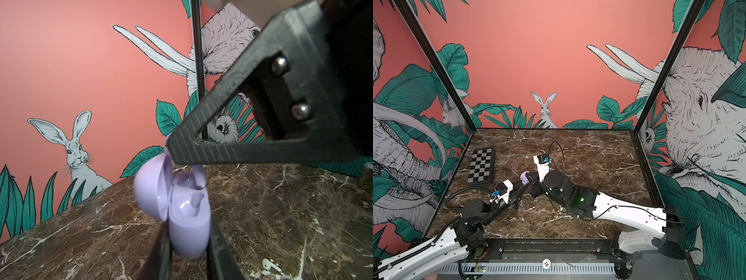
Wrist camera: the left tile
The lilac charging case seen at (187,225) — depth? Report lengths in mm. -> Maybe 69 mm.
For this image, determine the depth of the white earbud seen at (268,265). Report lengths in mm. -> Maybe 306 mm.
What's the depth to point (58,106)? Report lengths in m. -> Looks like 0.516 m.
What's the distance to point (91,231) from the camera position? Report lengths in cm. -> About 44.2 cm from the camera.
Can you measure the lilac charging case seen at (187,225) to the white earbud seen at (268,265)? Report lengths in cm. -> Estimated: 34.4 cm.
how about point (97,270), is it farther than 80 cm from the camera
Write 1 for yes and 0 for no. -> 0
